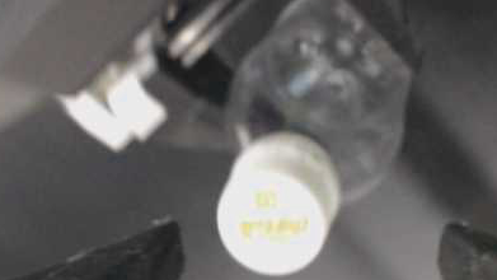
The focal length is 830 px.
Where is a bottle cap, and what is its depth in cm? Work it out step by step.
Position in the image: (275, 210)
Endpoints: (251, 270), (306, 138)
Span in pixels = √((306 − 251)² + (270 − 138)²) = 143 px
Actual span ≈ 4.2 cm
Depth = focal length × actual span / span in pixels = 830 × 4.2 / 143 = 24.4 cm
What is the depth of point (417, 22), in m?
0.39
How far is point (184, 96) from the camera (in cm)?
31.5
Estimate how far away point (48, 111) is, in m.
0.44
